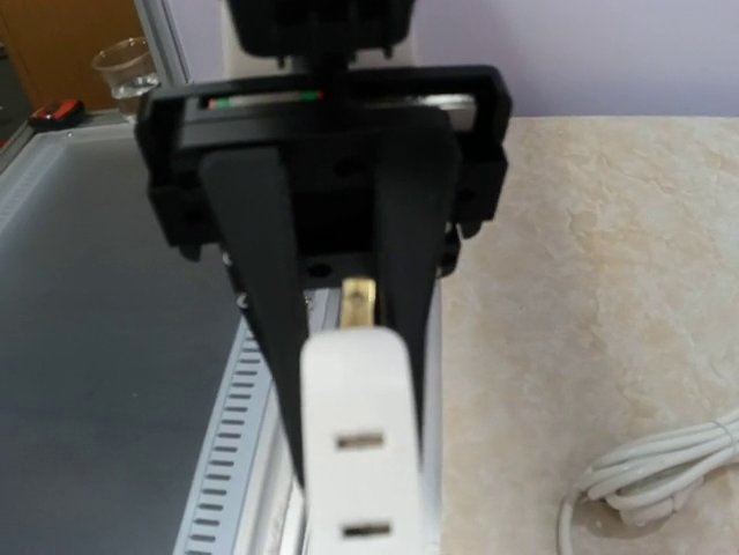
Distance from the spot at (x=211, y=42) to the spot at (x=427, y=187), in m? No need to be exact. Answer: Approximately 0.63 m.
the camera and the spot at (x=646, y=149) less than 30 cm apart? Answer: no
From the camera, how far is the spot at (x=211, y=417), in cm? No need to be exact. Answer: 42 cm.
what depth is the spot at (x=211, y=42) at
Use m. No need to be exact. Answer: I'd say 0.67 m.
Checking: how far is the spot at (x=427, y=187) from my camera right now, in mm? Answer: The camera is 134 mm from the spot at (x=427, y=187).
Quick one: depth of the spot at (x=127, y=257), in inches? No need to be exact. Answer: It's roughly 22 in from the lens.
